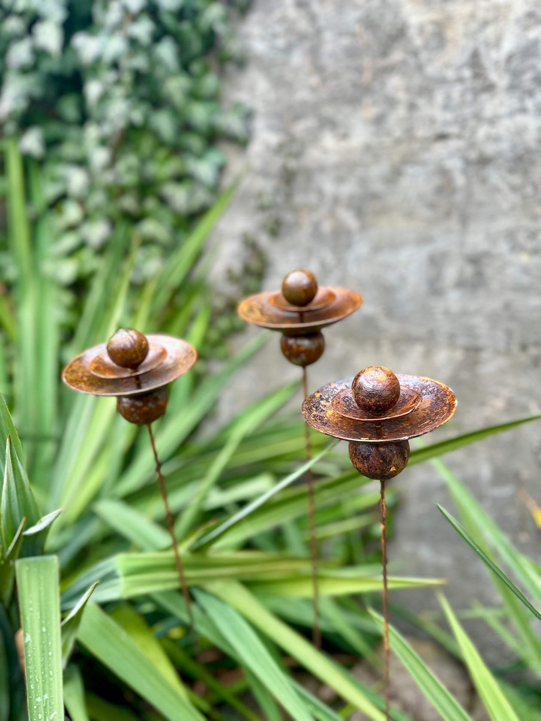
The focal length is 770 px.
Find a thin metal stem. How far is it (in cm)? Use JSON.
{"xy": [311, 523], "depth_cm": 66.8}
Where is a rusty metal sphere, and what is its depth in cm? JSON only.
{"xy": [379, 458], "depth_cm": 48.2}
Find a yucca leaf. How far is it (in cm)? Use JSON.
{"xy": [335, 585], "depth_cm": 67.7}
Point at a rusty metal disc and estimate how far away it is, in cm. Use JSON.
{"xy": [380, 428], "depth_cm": 47.2}
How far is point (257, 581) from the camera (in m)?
0.702
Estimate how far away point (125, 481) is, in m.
0.868
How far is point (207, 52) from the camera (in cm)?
100.2
